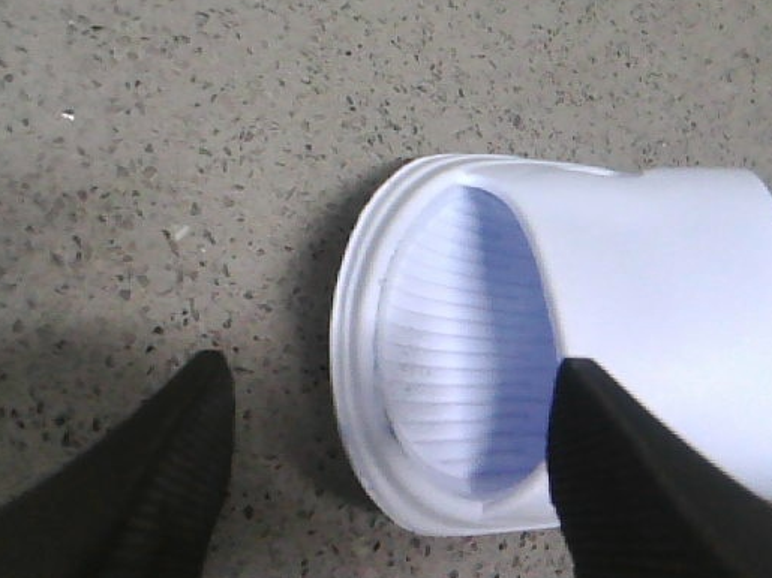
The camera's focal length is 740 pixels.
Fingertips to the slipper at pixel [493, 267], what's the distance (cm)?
approximately 7.9 cm

